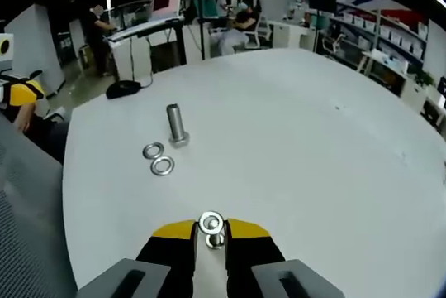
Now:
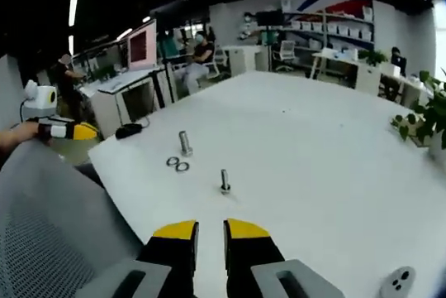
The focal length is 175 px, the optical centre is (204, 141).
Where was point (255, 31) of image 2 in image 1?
[305, 13]
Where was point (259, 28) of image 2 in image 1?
[310, 11]
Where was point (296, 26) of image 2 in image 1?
[348, 19]
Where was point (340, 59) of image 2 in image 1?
[389, 66]
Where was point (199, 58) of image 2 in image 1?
[240, 24]
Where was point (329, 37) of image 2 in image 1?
[379, 40]
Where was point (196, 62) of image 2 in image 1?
[237, 29]
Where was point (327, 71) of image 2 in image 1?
[371, 75]
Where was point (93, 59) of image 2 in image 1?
[132, 14]
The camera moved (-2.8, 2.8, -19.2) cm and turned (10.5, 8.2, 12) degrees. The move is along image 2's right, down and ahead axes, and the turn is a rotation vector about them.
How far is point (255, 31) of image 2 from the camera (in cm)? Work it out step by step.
Match in image 1: (305, 13)
Lens distortion: too large to triangulate
Depth by eye ≈ 409.7 cm
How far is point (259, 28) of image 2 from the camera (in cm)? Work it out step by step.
Match in image 1: (310, 11)
Lens distortion: too large to triangulate
Depth by eye ≈ 405.9 cm
